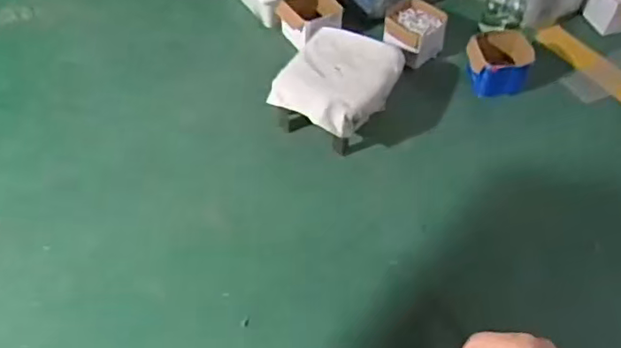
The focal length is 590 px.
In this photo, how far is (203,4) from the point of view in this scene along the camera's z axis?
6.139 ft

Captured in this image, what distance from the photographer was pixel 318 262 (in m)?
1.222

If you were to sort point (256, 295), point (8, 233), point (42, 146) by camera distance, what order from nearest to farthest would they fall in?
point (256, 295) < point (8, 233) < point (42, 146)

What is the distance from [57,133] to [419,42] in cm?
97.9

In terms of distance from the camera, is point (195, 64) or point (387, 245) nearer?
point (387, 245)

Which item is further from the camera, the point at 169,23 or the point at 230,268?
the point at 169,23

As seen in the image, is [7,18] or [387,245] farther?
[7,18]

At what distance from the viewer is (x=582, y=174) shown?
1.298 m

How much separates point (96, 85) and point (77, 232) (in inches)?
19.56

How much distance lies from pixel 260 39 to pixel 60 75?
1.905ft

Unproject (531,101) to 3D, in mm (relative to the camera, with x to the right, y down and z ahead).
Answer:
(565, -187, 1510)

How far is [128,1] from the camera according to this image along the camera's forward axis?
6.194 ft

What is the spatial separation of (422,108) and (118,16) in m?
0.998

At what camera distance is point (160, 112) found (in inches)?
63.67

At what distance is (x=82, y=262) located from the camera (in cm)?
131.4

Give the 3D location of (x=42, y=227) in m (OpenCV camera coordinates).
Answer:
(-0.623, 0.124, 1.368)

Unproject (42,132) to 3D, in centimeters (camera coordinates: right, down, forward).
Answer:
(-69.5, -10.9, 153.3)

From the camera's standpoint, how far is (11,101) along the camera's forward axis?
156.9 cm

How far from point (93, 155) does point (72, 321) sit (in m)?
0.469

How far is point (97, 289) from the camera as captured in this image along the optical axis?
4.161 feet

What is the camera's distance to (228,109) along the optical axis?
1.622m

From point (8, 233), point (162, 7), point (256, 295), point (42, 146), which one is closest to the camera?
point (256, 295)

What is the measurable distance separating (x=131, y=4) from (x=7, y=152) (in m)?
0.657
